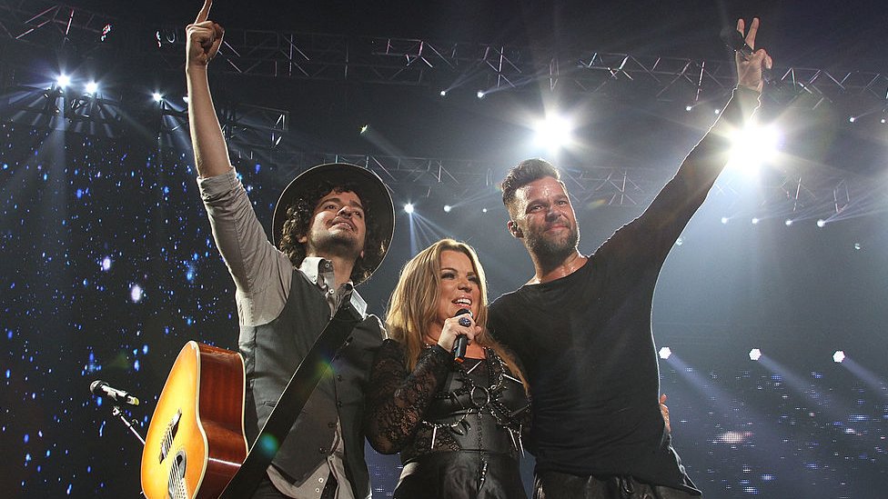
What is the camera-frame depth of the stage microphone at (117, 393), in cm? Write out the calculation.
Edge pixels: (90, 384), (139, 404)
True size across the view ≈ 26.8 cm
Size in pixels = √((139 - 90)² + (404 - 384)²) = 53 px
Focal length ≈ 670 px
Depth = focal length · true size / size in pixels = 670 · 26.8 / 53 = 338.8 cm
